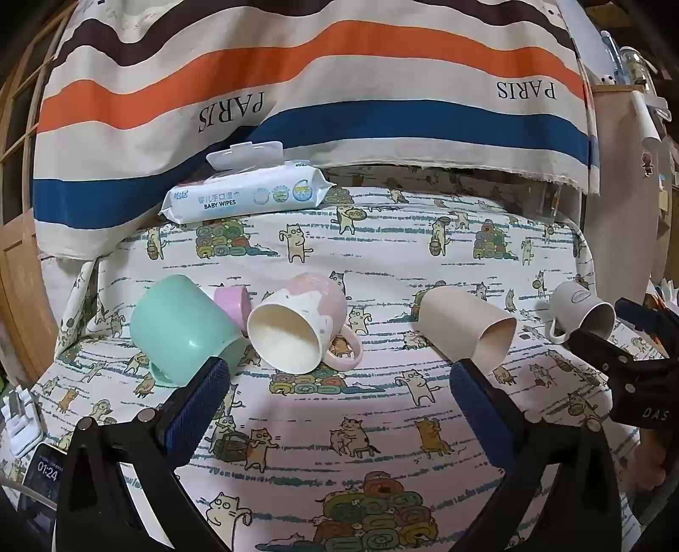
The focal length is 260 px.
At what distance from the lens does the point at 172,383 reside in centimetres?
21.5

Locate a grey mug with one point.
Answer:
[582, 312]

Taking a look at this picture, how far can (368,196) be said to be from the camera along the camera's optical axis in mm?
399

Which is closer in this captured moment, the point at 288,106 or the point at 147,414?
the point at 147,414

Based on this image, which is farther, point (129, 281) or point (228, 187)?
point (129, 281)

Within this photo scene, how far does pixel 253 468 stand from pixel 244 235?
0.260 m

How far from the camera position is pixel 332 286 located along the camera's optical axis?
0.282 m

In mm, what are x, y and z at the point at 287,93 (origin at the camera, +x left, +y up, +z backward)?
(73, 274, -299)

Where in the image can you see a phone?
(45, 480)

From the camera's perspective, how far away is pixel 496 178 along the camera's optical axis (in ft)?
1.593

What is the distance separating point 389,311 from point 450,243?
131 millimetres

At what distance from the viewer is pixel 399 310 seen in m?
0.364

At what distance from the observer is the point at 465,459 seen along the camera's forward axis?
0.482 ft

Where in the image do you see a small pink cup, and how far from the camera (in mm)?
[231, 302], 283 mm

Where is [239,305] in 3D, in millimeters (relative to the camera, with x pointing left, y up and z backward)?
(112, -25, -283)

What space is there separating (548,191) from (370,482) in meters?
0.503

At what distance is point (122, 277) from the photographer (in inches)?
11.51

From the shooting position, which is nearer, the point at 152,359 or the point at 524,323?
the point at 152,359

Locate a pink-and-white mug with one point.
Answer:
[299,325]

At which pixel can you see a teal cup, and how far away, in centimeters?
[178, 329], 18.5 centimeters

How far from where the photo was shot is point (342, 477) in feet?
0.475

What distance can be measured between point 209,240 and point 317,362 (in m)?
0.205

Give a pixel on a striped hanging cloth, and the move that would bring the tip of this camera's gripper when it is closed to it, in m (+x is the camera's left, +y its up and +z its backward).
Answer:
[340,85], offset (-0.003, 0.313, -0.160)
